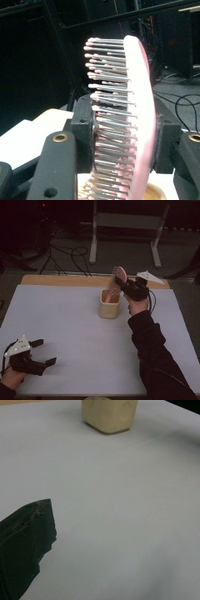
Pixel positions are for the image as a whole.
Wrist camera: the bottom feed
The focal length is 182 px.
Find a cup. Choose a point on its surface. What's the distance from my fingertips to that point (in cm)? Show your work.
Where the fingertips would meet: pixel (141, 512), depth ~ 11.4 cm
Cup: pixel (109, 414), depth ~ 30.4 cm
Ahead = object depth - fingertip depth = 30.4 - 11.4 = 19.0 cm
Right of the fingertips ~ -3.7 cm
Down from the fingertips ~ -15.2 cm
Total distance = sqrt(ahead**2 + right**2 + down**2) = sqrt(19.0**2 + (-3.7)**2 + (-15.2)**2) = 24.6 cm
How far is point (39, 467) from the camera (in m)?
0.229
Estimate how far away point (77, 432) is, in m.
0.318
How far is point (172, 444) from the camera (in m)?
0.358
